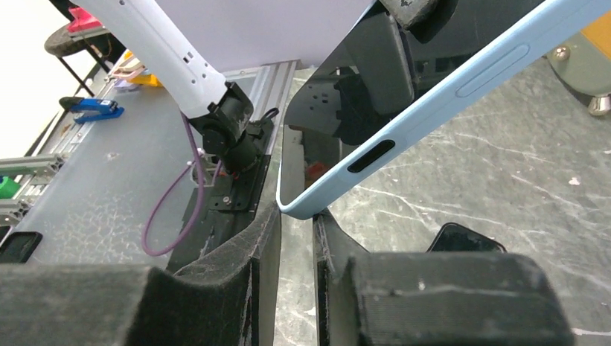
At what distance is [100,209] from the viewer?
60.4 centimetres

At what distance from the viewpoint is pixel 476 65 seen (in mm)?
76

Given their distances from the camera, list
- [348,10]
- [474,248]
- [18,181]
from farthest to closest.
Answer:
[18,181] → [348,10] → [474,248]

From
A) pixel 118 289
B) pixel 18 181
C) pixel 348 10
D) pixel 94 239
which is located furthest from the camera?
pixel 18 181

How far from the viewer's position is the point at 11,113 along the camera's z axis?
2.13m

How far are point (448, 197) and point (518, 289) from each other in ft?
1.44

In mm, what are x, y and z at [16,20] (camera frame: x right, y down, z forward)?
(-1881, -994, 2116)

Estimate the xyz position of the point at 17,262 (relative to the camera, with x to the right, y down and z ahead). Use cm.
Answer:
(-50.0, 15.5, 56.6)

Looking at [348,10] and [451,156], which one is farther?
[348,10]

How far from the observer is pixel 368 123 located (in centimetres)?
10.5

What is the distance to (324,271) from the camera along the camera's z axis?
0.08 meters

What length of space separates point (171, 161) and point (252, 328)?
609 millimetres

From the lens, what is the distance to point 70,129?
81.9cm

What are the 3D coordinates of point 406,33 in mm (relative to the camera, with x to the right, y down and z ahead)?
(33, -46, 105)

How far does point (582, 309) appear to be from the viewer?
0.32 meters

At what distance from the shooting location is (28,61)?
2.18 metres

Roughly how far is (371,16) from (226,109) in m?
0.35

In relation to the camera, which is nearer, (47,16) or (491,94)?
(491,94)

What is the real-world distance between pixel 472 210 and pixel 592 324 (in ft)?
0.52

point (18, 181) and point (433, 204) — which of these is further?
point (18, 181)

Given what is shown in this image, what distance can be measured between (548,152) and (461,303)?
1.698 feet

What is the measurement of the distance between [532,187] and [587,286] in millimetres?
129

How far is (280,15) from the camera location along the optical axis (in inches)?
25.71
